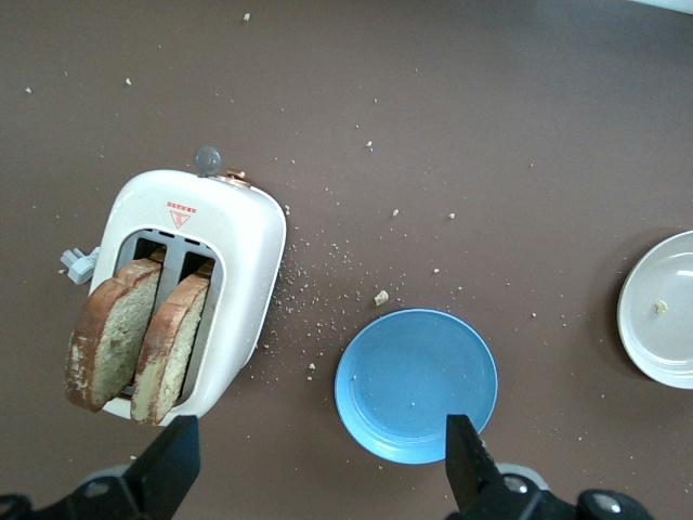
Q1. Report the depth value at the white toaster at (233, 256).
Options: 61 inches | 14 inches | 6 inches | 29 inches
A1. 14 inches

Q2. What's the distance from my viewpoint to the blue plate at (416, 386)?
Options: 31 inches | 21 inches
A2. 21 inches

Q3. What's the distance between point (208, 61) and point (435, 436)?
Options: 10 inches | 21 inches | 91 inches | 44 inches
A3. 21 inches

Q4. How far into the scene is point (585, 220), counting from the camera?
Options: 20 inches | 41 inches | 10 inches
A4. 20 inches

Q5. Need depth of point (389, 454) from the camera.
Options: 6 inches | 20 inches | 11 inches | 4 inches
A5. 20 inches

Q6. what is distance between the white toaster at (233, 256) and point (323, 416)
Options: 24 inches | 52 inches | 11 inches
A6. 11 inches

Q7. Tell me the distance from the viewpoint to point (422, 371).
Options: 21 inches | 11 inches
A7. 21 inches

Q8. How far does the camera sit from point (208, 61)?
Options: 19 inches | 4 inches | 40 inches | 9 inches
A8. 19 inches

